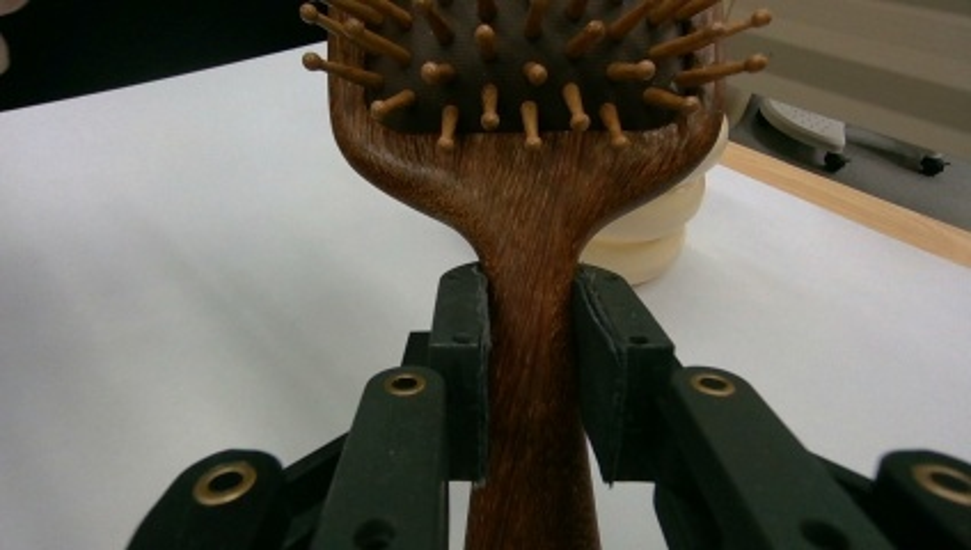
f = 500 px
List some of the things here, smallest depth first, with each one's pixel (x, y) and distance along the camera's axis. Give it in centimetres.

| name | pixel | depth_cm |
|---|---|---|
| cream plastic object | [642, 244] | 26.7 |
| cream plastic object | [818, 131] | 162.7 |

